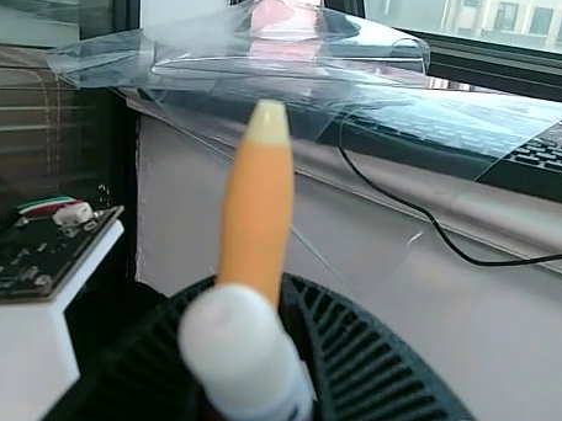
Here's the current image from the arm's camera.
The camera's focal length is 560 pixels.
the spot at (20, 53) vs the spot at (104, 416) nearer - The spot at (104, 416).
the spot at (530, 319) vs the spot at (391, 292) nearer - The spot at (530, 319).
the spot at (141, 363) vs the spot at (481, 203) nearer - The spot at (141, 363).
